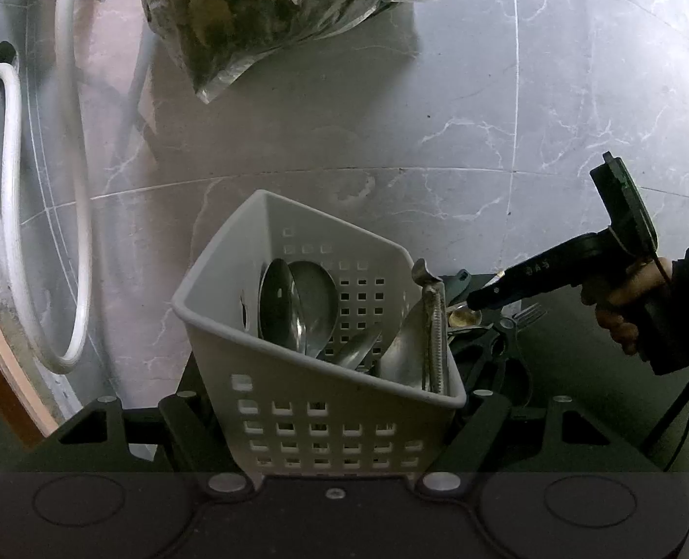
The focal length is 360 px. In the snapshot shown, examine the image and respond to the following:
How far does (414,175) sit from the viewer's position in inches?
15.73

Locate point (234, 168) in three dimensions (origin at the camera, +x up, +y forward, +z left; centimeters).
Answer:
(12.3, 37.6, 12.1)

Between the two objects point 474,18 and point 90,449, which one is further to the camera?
point 474,18

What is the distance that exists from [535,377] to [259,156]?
1.171 ft

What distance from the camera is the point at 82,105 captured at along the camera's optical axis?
312 millimetres

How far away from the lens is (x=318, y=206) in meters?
0.41

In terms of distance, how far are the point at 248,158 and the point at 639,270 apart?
39.4 cm

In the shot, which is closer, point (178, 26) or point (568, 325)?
point (178, 26)

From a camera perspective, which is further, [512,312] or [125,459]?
[512,312]

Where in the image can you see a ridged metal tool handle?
[434,328]

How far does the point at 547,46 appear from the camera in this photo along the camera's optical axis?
32.7cm

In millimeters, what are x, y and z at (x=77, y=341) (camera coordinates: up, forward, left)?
(-71, 333, 307)

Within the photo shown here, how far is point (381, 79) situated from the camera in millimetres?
346

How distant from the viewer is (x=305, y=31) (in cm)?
22.6

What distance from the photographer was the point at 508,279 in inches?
11.61

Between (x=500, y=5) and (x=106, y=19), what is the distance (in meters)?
0.45

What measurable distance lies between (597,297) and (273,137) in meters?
0.35

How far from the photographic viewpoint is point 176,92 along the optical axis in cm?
32.7

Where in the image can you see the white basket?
(316, 373)
